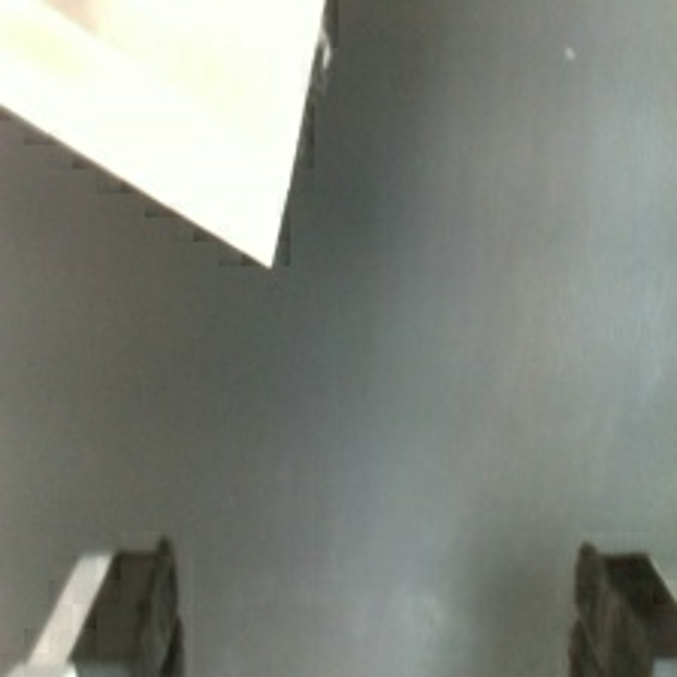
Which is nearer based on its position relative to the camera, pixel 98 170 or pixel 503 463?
pixel 98 170

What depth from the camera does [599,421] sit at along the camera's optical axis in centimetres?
15.2

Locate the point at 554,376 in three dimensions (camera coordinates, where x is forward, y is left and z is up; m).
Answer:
(0.149, -0.066, -0.008)

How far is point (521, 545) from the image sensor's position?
0.530 ft

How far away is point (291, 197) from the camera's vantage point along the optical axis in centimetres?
13.6

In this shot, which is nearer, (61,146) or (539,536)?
(61,146)

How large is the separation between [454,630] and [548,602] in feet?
0.11

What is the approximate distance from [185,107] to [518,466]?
11.8cm

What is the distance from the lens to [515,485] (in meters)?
0.16

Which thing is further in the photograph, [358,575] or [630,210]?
[358,575]

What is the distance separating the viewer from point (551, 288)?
143 millimetres

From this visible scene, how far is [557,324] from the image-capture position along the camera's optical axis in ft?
0.48

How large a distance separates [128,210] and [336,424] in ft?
0.23

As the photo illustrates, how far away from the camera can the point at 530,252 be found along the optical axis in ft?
0.46

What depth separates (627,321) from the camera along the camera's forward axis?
14.6 cm

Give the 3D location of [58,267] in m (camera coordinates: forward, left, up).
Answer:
(0.138, 0.082, 0.011)

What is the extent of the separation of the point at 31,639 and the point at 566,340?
186 mm

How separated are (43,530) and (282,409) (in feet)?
0.27

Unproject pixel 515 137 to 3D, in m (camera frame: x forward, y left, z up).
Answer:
(0.134, -0.048, 0.031)

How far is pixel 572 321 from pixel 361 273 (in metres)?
0.07

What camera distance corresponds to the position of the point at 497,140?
0.438 feet
